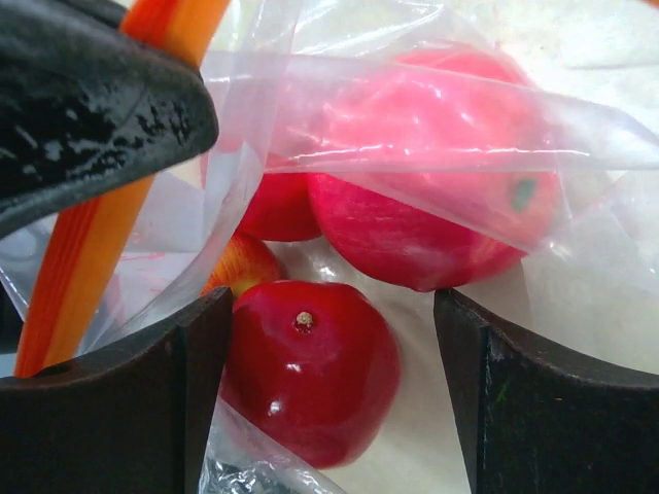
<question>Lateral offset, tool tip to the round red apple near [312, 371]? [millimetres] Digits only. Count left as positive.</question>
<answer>6</answer>
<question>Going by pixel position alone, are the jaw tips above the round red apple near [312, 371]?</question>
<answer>yes</answer>
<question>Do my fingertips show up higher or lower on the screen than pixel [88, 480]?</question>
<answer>higher</answer>
